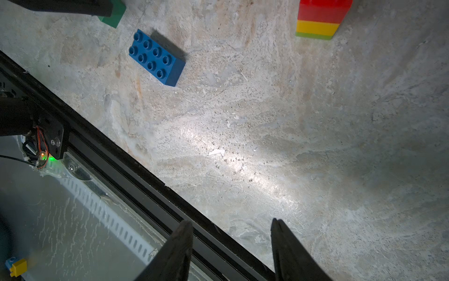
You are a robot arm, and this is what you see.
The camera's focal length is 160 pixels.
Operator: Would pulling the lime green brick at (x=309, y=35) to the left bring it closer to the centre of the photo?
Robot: yes
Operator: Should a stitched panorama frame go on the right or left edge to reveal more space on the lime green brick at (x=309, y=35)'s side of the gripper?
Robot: right
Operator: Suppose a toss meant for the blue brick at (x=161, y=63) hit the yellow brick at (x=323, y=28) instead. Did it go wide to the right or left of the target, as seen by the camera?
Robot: right
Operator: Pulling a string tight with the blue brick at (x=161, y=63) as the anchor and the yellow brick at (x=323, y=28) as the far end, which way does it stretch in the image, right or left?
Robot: right
